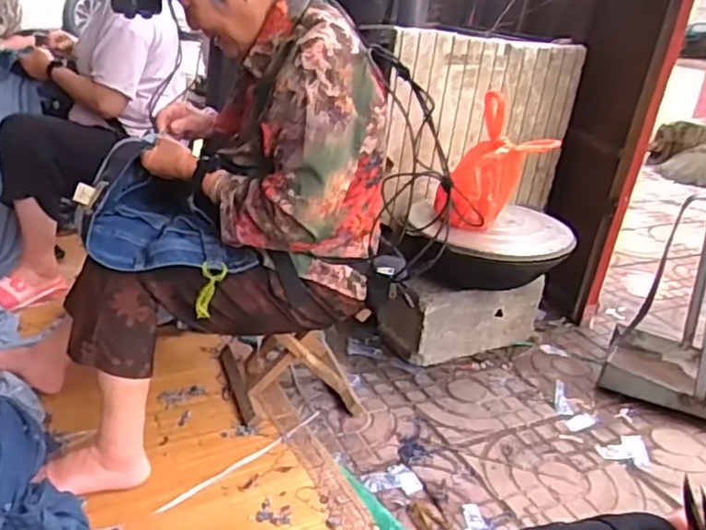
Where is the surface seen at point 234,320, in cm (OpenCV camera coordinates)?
(-20.8, 9.8, 112.8)

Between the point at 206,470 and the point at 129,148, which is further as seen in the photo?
the point at 206,470

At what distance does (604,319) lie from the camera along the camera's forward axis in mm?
1896

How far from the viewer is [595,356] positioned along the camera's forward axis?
1.718 metres

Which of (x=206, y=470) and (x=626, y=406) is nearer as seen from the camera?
(x=206, y=470)

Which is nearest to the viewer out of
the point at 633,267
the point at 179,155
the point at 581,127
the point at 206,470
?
the point at 179,155

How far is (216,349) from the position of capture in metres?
1.554

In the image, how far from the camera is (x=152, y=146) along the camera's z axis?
3.447ft

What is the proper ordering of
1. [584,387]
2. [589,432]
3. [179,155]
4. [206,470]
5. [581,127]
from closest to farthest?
[179,155]
[206,470]
[589,432]
[584,387]
[581,127]

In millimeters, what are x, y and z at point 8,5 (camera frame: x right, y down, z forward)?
(-1270, -955, 2361)

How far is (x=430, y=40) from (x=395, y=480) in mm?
956

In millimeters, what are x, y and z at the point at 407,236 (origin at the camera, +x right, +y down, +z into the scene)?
(116, -60, 1368)

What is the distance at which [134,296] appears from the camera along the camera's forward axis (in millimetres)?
1050

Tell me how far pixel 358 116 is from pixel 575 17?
1033 millimetres

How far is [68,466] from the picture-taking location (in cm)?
108.7

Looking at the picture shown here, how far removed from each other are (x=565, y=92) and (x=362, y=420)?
101.4cm

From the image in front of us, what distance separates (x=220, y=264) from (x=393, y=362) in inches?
26.08

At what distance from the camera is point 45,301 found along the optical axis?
1678mm

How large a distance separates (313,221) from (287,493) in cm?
48.9

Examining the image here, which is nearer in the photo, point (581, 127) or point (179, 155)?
point (179, 155)

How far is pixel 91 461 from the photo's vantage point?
110.0 cm

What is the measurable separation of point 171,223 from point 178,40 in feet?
2.938

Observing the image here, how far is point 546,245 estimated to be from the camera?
1.412 m
